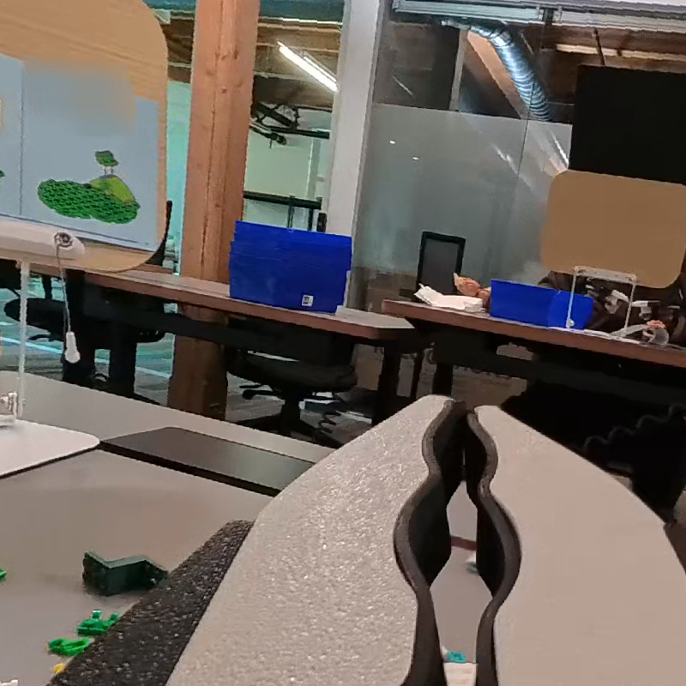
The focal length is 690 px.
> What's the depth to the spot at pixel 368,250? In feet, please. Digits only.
14.2
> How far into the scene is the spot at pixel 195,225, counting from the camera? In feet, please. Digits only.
10.4
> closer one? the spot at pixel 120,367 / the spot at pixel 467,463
spot at pixel 467,463
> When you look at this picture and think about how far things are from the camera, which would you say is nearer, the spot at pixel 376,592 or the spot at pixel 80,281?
spot at pixel 376,592
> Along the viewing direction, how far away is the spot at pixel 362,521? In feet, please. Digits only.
0.3
